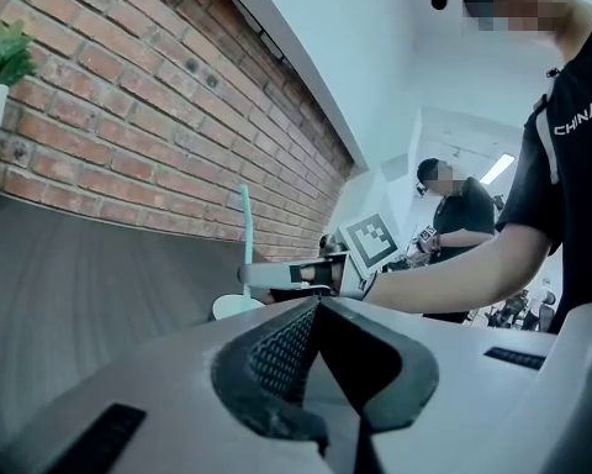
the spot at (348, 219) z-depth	125 centimetres
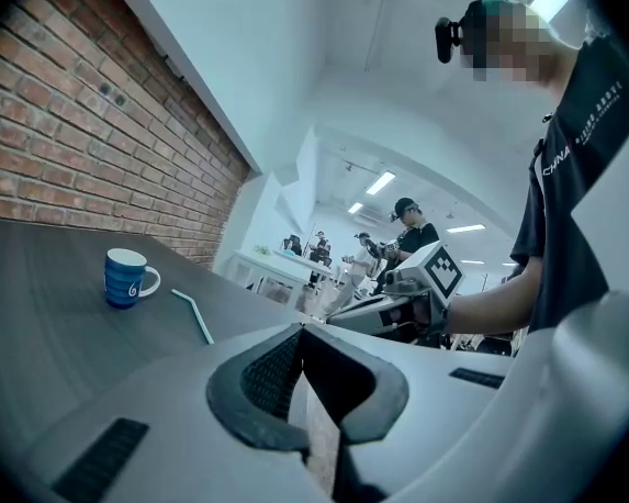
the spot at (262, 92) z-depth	74 centimetres
